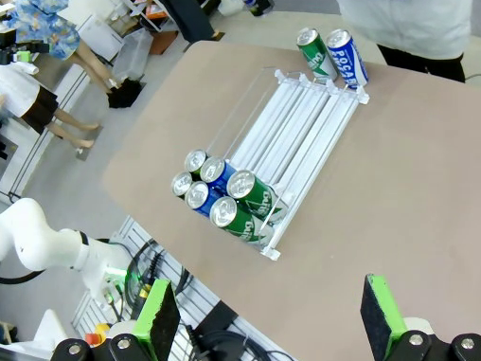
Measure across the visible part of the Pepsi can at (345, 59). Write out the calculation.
Physical span ≈ 4.9 cm
Edge pixels: (335, 64), (358, 54)
Apparent span = √((358 − 335)² + (64 − 54)²) = 25 px
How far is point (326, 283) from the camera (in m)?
0.565
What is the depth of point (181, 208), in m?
0.801
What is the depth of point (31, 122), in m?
2.530
